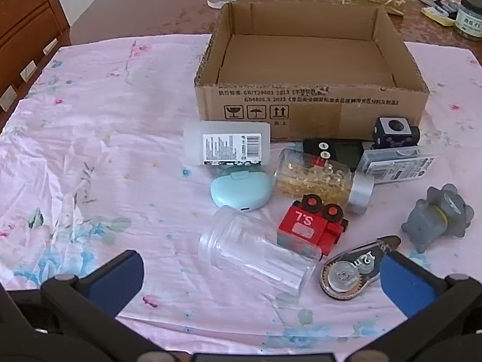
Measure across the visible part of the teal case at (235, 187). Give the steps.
True size ≈ 6.0 cm
Opposite edges: (210, 190), (273, 185)
Size in the image = √((273 − 210)² + (190 − 185)²) = 63 px
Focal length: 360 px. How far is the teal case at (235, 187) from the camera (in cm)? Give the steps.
Depth = focal length × true size / size in the image = 360 × 6.0 / 63 = 34.3 cm
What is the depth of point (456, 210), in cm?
30.1
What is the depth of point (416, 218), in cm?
30.8
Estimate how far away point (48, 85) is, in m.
0.493
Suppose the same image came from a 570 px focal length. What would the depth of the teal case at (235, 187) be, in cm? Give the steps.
Depth = focal length × true size / size in the image = 570 × 6.0 / 63 = 54.3 cm
